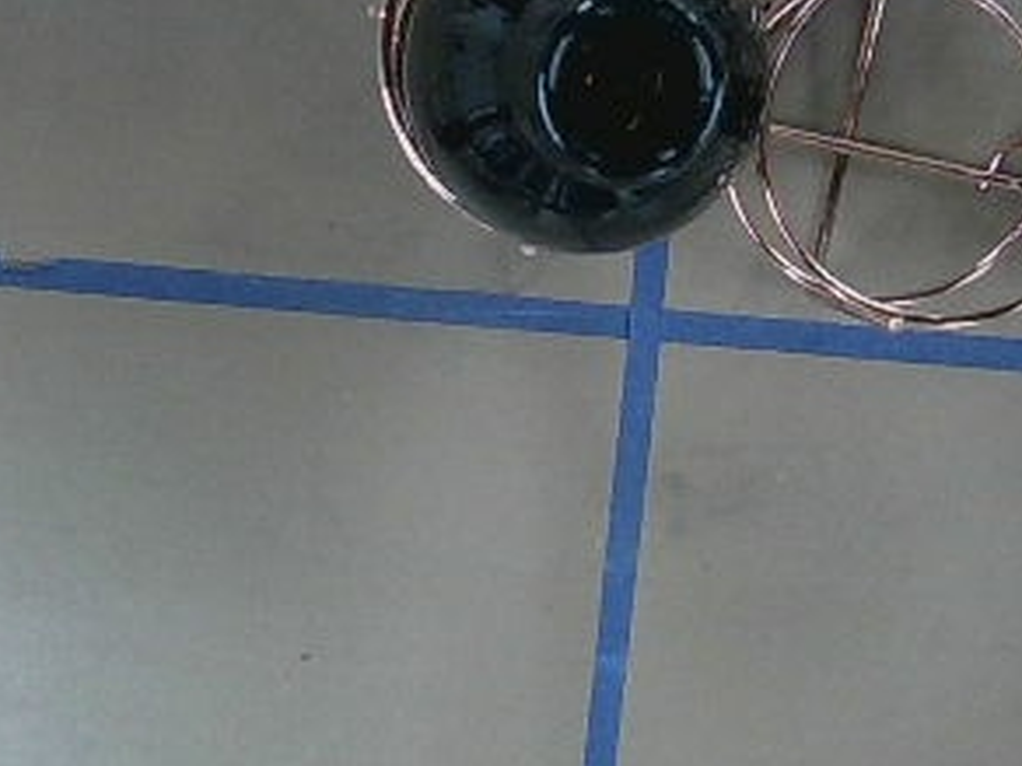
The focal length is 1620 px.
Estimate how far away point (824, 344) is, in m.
0.48
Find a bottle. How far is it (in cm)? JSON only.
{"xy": [582, 68], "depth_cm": 21.3}
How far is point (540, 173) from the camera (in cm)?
29.5
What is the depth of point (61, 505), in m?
0.48
